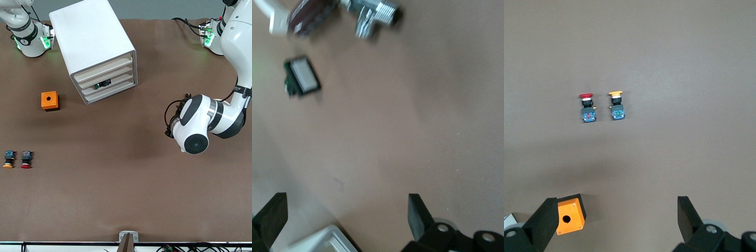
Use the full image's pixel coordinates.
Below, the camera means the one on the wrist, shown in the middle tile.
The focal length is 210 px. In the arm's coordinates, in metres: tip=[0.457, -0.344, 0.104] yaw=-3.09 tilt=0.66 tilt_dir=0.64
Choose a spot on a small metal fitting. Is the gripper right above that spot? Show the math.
Small metal fitting: pixel (372, 11)
Where the gripper would land: (401, 145)
Error right in the image ≈ -0.030 m
Error up in the image ≈ 0.143 m
Image right, in the arm's axes = (cos(yaw), sin(yaw)) = (cos(-3.09), sin(-3.09)) = (-0.999, -0.052)
Image up, in the arm's axes = (-sin(yaw), cos(yaw)) = (0.052, -0.999)
Move = error right · image right + error up · image up = -0.030 · (-0.999, -0.052) + 0.143 · (0.052, -0.999) = (0.037, -0.141) m
Target = tip + move = (0.457, -0.344) + (0.037, -0.141) = (0.494, -0.485) m
Distance to move = √(0.037² + (-0.141)²) = 0.146 m
Lined up (within 0.02 m)? 0.146 ≥ 0.02, so no
